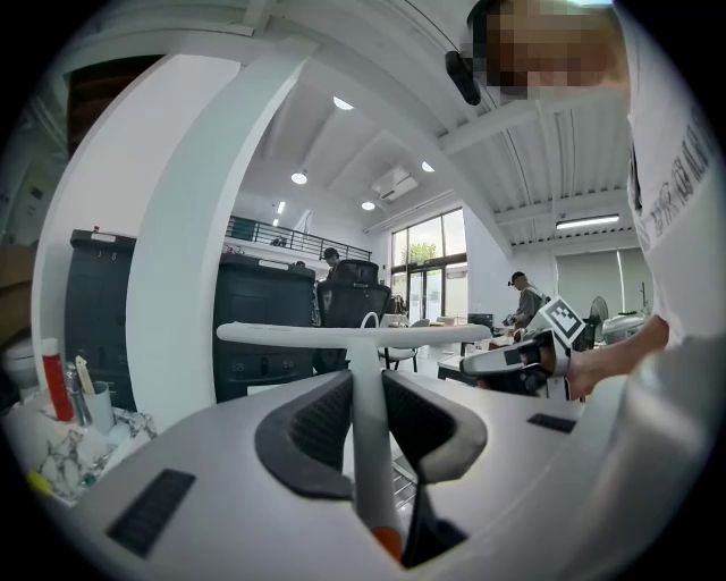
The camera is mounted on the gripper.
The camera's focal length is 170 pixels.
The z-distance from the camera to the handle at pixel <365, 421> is 0.09m.
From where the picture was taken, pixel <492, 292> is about 3.71m away.
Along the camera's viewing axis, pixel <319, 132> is 3.51m out.
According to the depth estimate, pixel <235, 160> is 0.38m from the camera.
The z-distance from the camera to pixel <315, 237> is 5.89m.
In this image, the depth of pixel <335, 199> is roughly 6.27m.
